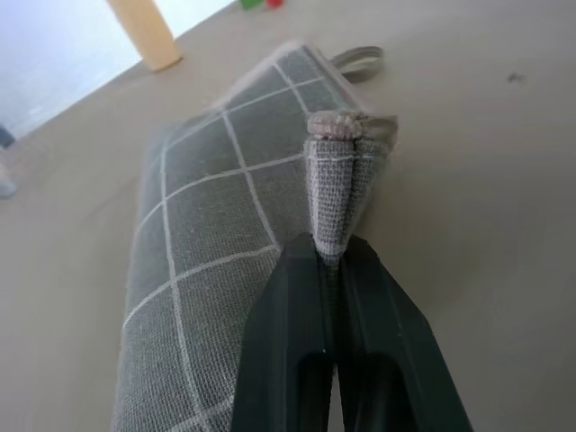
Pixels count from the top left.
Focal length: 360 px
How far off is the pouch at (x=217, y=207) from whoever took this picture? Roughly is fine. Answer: The pouch at (x=217, y=207) sits about 5 in away.
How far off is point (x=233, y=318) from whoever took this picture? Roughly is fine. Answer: Point (x=233, y=318) sits about 4 in away.
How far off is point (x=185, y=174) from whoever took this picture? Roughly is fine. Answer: Point (x=185, y=174) sits about 6 in away.
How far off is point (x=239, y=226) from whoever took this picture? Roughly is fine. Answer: Point (x=239, y=226) sits about 5 in away.
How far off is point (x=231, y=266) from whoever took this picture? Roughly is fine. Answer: Point (x=231, y=266) sits about 4 in away.
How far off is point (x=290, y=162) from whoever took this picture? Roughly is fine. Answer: Point (x=290, y=162) sits about 6 in away.
